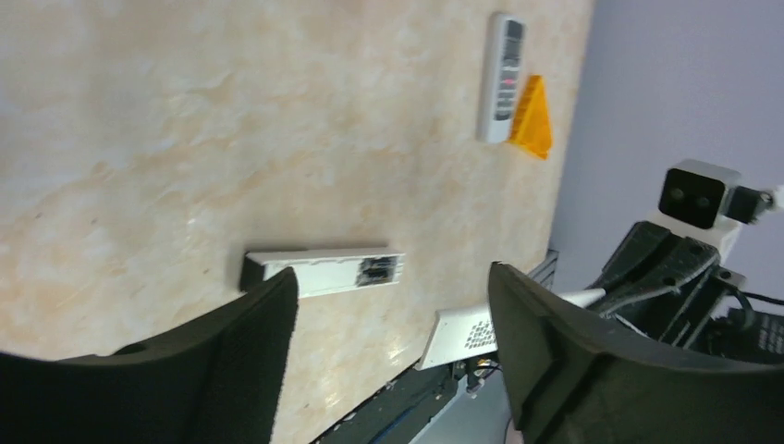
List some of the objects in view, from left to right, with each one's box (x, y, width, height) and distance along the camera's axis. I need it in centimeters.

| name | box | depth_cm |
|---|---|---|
| white rectangular box | [240, 248, 164, 51] | 28.2 |
| white remote control | [477, 12, 48, 131] | 41.4 |
| orange plastic triangle | [508, 75, 45, 85] | 53.5 |

